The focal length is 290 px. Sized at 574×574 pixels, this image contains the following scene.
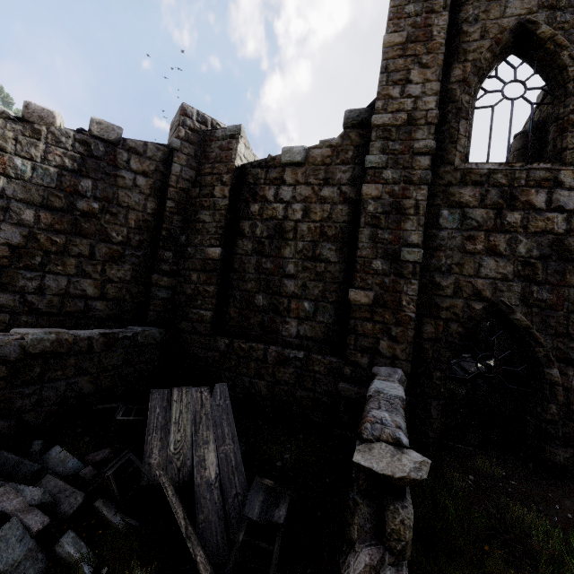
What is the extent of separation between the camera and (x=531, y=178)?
18.7ft

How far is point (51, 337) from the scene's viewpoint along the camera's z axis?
4828 millimetres

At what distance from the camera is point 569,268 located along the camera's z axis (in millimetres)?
5340

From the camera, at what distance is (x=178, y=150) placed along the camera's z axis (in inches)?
302

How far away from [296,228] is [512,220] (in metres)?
4.49

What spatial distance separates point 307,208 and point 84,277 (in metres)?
5.62

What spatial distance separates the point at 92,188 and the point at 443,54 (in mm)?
8513

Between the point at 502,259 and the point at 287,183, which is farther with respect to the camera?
the point at 287,183

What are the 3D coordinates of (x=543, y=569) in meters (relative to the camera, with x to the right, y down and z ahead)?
(3.15, 3.48, 3.53)

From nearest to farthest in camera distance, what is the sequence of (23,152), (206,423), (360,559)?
(360,559), (206,423), (23,152)

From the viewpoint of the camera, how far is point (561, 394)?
516 cm

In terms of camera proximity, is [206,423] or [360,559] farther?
[206,423]

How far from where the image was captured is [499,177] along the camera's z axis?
19.2 ft

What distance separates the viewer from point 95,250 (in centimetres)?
698

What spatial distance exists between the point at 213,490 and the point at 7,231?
21.8 ft

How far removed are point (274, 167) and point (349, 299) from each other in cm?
403

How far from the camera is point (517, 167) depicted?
5801 mm

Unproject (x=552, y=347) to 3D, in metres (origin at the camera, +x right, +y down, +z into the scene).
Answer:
(4.88, 1.11, 5.29)

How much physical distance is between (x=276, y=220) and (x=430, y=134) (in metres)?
3.85

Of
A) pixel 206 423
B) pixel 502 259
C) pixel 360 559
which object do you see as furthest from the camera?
pixel 502 259

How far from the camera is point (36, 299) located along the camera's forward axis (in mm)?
6387

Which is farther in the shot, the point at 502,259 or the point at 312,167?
the point at 312,167

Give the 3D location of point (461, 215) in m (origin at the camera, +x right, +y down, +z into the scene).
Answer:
(3.64, -1.49, 5.99)
